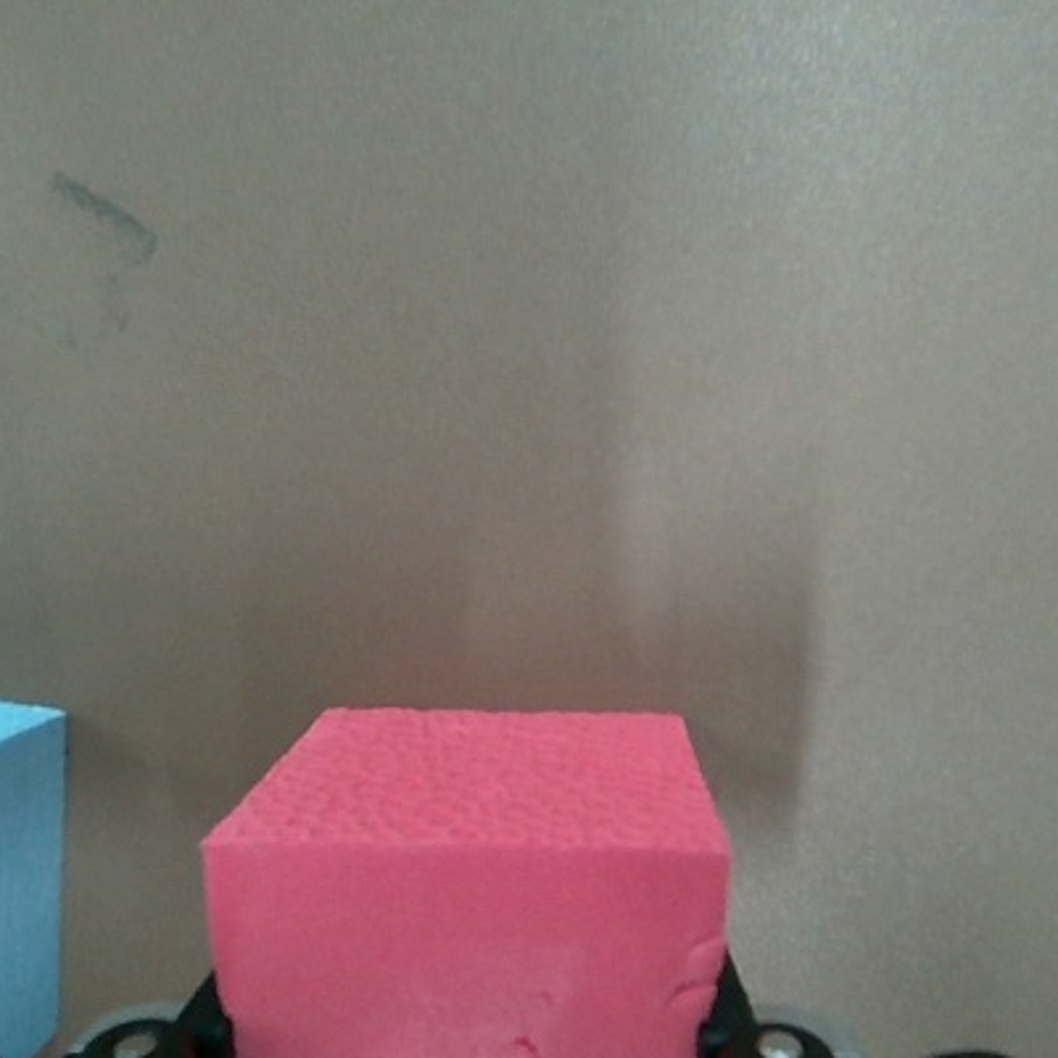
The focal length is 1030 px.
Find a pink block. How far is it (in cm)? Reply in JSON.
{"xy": [468, 908], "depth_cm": 11.4}
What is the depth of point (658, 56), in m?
0.16
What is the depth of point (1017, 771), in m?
0.17
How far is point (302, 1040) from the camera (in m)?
0.12
